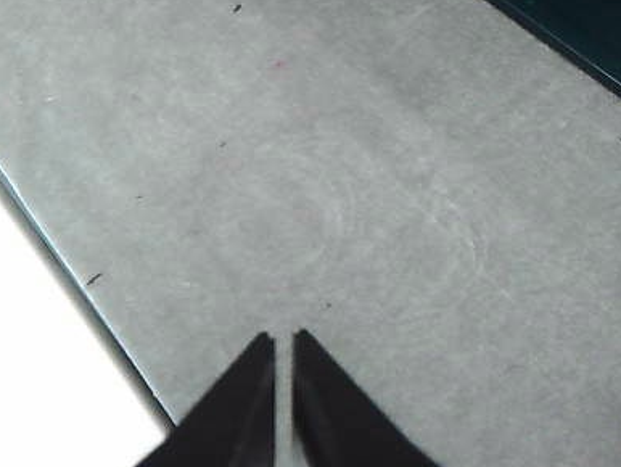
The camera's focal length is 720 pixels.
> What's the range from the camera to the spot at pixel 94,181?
36.8cm.
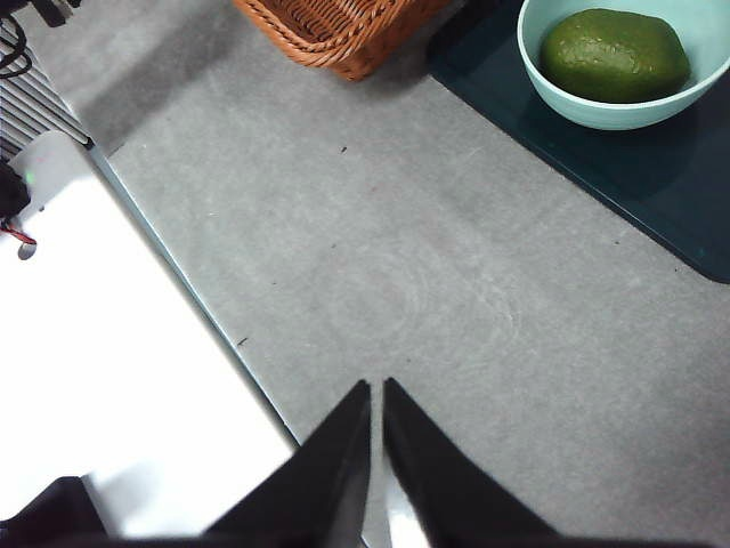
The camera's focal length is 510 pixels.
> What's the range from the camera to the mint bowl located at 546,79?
32.0cm.
